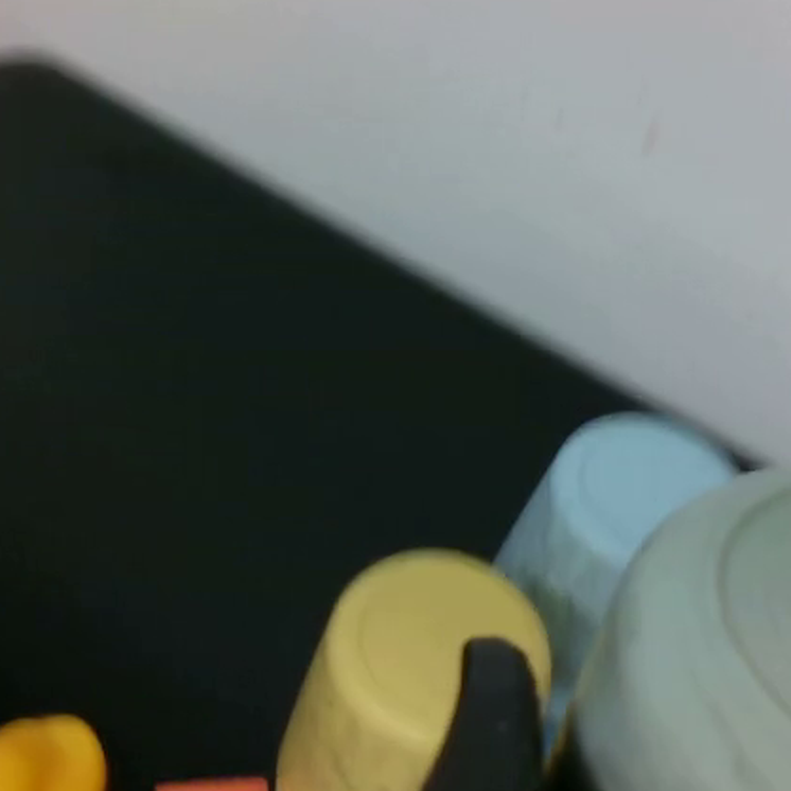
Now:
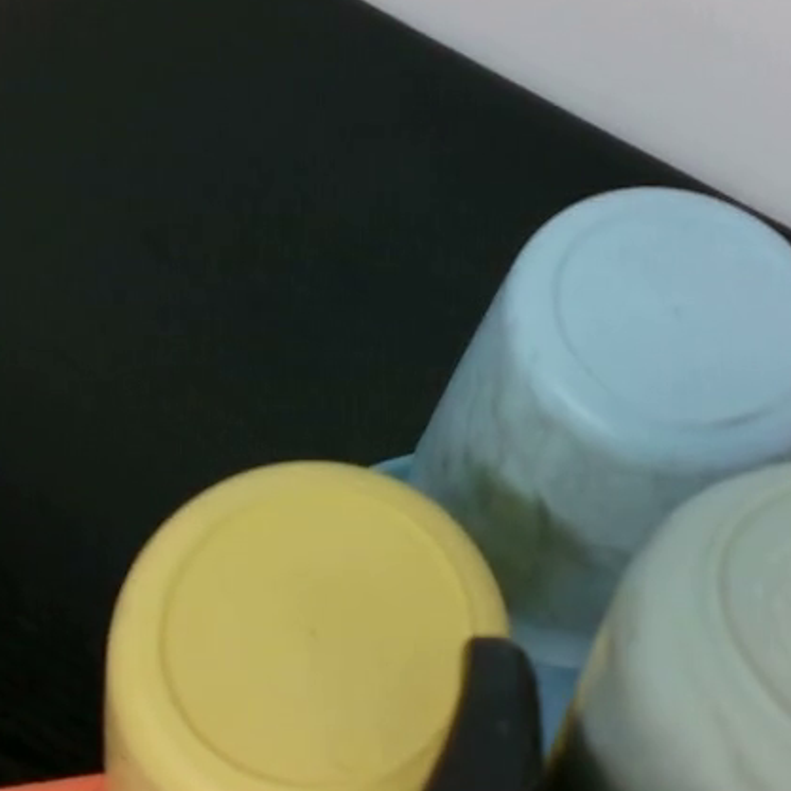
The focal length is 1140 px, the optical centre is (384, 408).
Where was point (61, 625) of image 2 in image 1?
[216, 699]
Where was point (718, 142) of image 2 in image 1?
[712, 391]
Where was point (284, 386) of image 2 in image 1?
[381, 544]
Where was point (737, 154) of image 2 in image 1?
[726, 400]
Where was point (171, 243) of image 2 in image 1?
[303, 435]
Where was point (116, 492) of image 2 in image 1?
[257, 610]
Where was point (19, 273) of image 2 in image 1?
[196, 449]
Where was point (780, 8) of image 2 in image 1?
[753, 300]
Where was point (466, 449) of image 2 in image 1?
[523, 566]
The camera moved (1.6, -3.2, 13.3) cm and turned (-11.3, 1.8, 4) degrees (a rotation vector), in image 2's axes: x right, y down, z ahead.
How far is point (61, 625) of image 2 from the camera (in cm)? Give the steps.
In image 1: (216, 699)
Lens distortion: small
Without the rotation = (216, 699) rotated by (11.3, -1.8, -4) degrees = (197, 481)
Parallax in y = 481 - 625 = -144 px
Pixels from centre = 481 - 408 = 73 px
Depth = (focal length × move down - pixels from centre × move ahead) / parallax = (1140 × (-3.2) - 73 × 13.3) / (-144) = (-3648 - 970.9) / (-144) = -4618.9 / (-144) = 32.1 cm
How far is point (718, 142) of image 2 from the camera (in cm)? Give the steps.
In image 1: (712, 391)
Lens distortion: small
Without the rotation = (712, 391) rotated by (11.3, -1.8, -4) degrees = (671, 142)
Parallax in x = 671 - 718 = -47 px
Pixels from centre = 671 - 384 = 287 px
Depth = (focal length × move right - pixels from centre × move ahead) / parallax = (1140 × 1.6 - 287 × 13.3) / (-47) = (1824 - 3817.1) / (-47) = -1993.1 / (-47) = 42.4 cm
